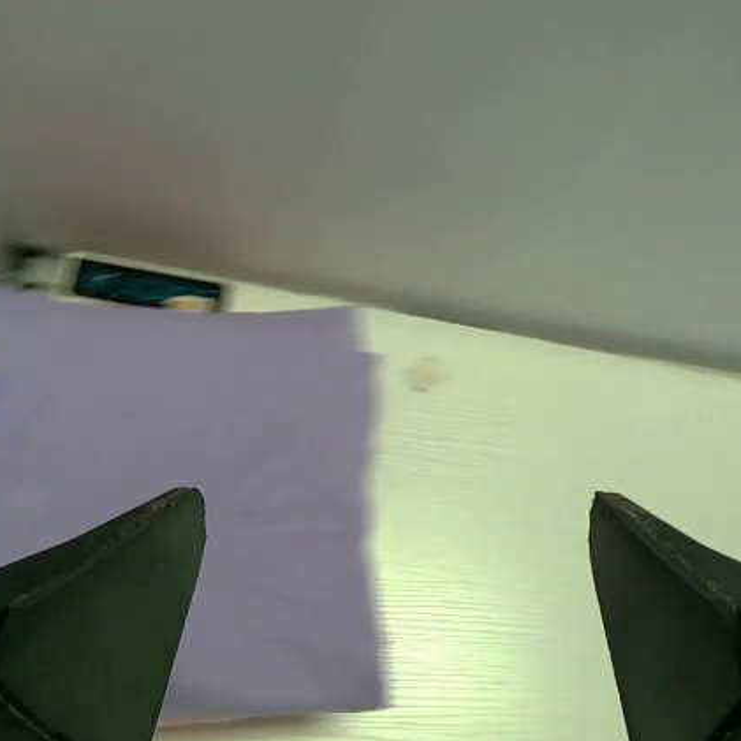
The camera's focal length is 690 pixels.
- What forward distance along the approach axis separates the fingertips from the purple cloth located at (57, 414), in mm? Return JSON.
- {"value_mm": 154}
- How far to the side of the end effector does the purple cloth lie, in mm? Return JSON. Positive means right.
- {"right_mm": -188}
